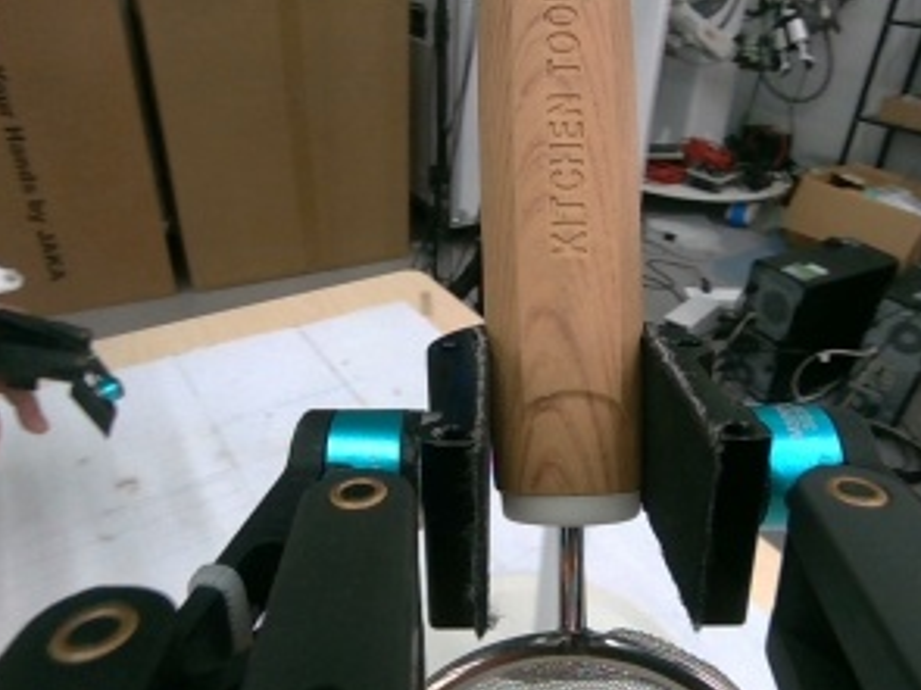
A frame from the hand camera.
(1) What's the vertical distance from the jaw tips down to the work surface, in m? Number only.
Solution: 0.310
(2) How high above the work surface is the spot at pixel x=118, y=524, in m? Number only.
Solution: 0.000
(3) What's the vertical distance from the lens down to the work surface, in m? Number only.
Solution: 0.373
